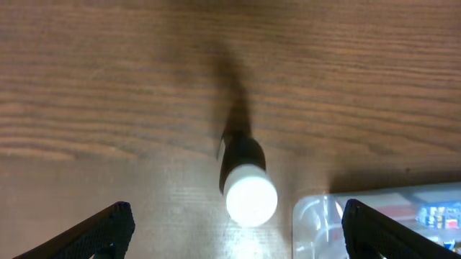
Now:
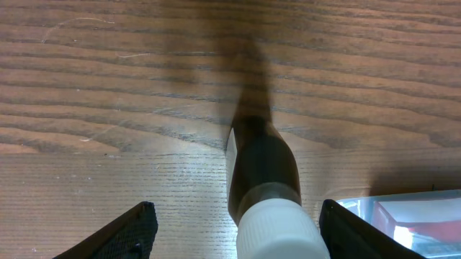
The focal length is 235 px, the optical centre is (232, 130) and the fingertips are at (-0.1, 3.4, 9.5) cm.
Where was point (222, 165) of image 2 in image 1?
[215, 169]
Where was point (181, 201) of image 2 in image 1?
[183, 198]
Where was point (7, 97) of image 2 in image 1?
[59, 117]
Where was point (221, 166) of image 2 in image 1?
[214, 169]
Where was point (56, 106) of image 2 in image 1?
[93, 123]
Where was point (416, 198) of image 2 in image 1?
[365, 194]
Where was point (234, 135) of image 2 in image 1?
[223, 143]
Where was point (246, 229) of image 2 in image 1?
[225, 185]
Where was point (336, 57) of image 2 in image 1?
[295, 90]
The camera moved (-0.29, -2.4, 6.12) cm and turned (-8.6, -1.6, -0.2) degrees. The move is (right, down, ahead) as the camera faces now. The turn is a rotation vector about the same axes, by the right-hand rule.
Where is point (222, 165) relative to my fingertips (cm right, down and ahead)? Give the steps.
Same point in image 1: (215, 169)
Lens distortion: small
Without the rotation = (215, 169) rotated by (8.6, 1.6, 0.2) degrees = (222, 133)
Parallax in y = 133 − 165 = -32 px
Pixels from centre = 133 − 130 = 3 px
Depth = (focal length × move down − pixels from centre × move ahead) / parallax = (235 × (-2.4) − 3 × 6.12) / (-32) = (-564 − 18.36) / (-32) = -582.36 / (-32) = 18.2 cm
Right of the camera = (x − centre x) × depth / focal length = (222 − 232) × 18.2 / 235 = -0.8 cm
Down from the camera = (y − centre y) × depth / focal length = (165 − 130) × 18.2 / 235 = 2.7 cm
From the fingertips = (right, down, depth) − fingertips = (-0.8, 2.7, 18.2) − (-0.1, 3.4, 9.5) = (-0.7, -0.7, 8.7) cm
Would the fingertips close on that exact spot? no
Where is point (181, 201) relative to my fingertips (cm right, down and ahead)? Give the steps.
Same point in image 1: (183, 198)
Lens distortion: small
Without the rotation = (183, 198) rotated by (8.6, 1.6, 0.2) degrees = (191, 161)
Parallax in y = 161 − 201 = -40 px
Pixels from centre = 161 − 130 = 31 px
Depth = (focal length × move down − pixels from centre × move ahead) / parallax = (235 × (-2.4) − 31 × 6.12) / (-40) = (-564 − 189.72) / (-40) = -753.72 / (-40) = 18.8 cm
Right of the camera = (x − centre x) × depth / focal length = (181 − 232) × 18.8 / 235 = -4.1 cm
Down from the camera = (y − centre y) × depth / focal length = (201 − 130) × 18.8 / 235 = 5.7 cm
From the fingertips = (right, down, depth) − fingertips = (-4.1, 5.7, 18.8) − (-0.1, 3.4, 9.5) = (-4.0, 2.3, 9.3) cm
Would the fingertips close on that exact spot? no
